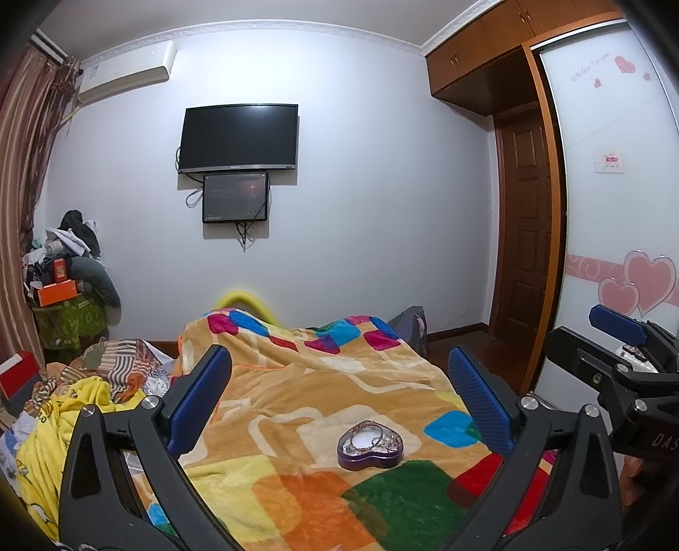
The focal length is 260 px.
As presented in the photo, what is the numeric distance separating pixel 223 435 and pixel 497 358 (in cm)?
197.0

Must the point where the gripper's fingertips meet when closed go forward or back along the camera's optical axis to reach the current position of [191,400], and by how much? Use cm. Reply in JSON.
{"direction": "back", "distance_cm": 5.6}

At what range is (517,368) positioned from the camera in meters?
1.495

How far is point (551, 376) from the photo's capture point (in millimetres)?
920

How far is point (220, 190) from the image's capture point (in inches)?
52.49

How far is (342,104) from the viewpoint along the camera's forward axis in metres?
1.510

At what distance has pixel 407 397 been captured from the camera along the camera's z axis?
1.633ft

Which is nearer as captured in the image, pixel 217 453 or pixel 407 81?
pixel 217 453

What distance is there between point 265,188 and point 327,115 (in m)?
0.660

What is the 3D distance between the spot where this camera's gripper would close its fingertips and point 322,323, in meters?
1.640

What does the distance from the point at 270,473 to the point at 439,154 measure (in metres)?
2.115

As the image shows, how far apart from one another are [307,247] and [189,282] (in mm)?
784

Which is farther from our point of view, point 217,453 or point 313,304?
point 313,304

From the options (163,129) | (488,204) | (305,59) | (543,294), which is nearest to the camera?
(163,129)

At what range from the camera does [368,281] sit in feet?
5.848

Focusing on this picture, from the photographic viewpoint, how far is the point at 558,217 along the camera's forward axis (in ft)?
2.857

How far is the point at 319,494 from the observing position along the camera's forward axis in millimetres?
248

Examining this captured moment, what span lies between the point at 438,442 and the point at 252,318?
749mm

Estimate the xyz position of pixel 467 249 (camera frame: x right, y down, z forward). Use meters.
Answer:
(1.073, -0.201, 2.002)

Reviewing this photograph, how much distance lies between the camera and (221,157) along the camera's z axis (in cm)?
130.1

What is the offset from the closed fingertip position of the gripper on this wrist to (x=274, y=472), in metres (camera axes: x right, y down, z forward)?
(-0.088, 0.235, 0.138)

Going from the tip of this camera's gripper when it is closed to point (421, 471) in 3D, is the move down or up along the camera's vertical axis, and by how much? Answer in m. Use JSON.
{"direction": "down", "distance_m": 0.256}

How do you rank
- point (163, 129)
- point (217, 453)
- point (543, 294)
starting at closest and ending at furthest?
1. point (217, 453)
2. point (163, 129)
3. point (543, 294)

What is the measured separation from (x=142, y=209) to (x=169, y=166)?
32.2 centimetres

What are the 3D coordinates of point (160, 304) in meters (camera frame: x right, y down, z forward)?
(-1.160, 0.202, 1.394)

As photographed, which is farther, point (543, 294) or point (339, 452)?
point (543, 294)

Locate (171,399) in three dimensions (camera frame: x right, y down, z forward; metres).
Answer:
(-0.059, 0.044, 0.070)
